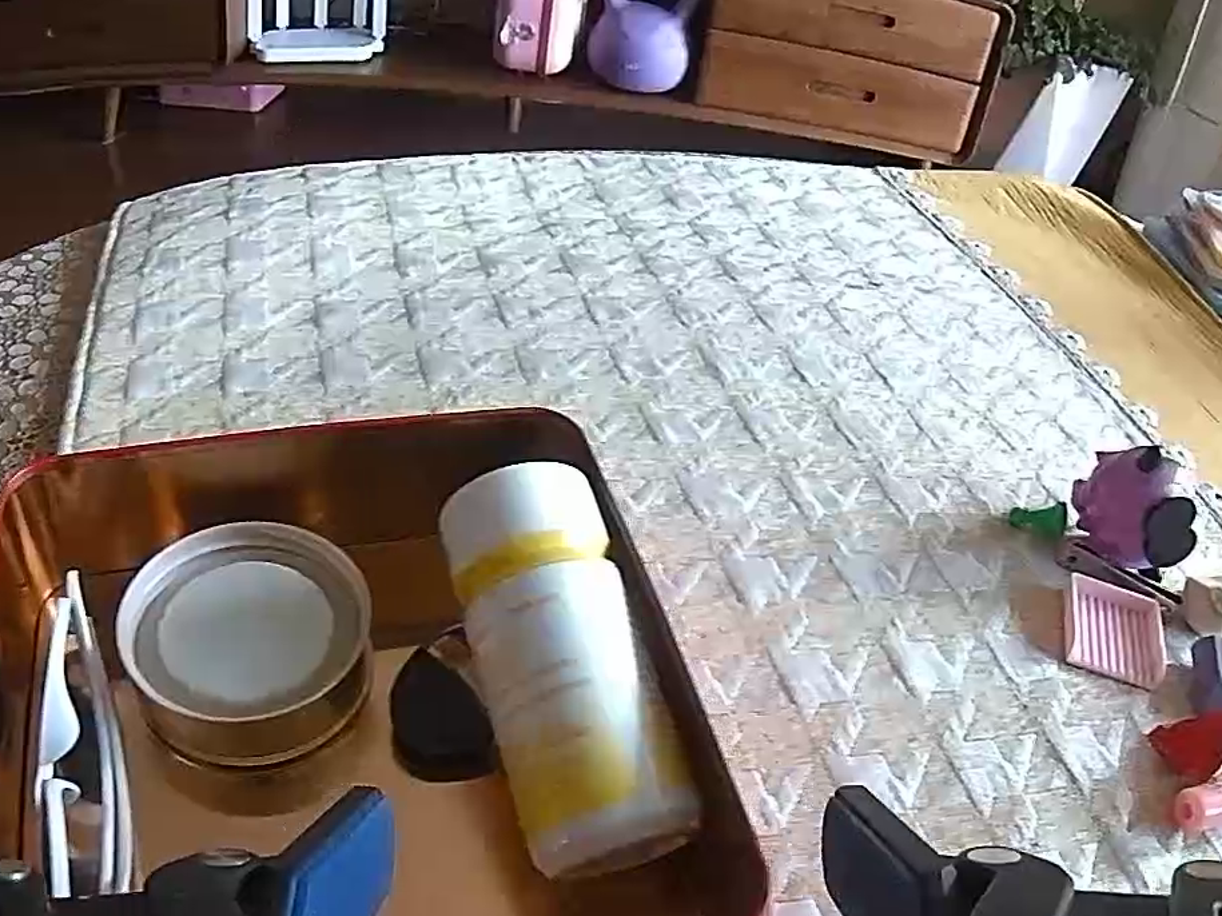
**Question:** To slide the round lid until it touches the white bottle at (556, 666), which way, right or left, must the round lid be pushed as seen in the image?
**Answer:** Right

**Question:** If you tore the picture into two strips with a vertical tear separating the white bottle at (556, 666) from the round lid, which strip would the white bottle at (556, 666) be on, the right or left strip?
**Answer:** Right

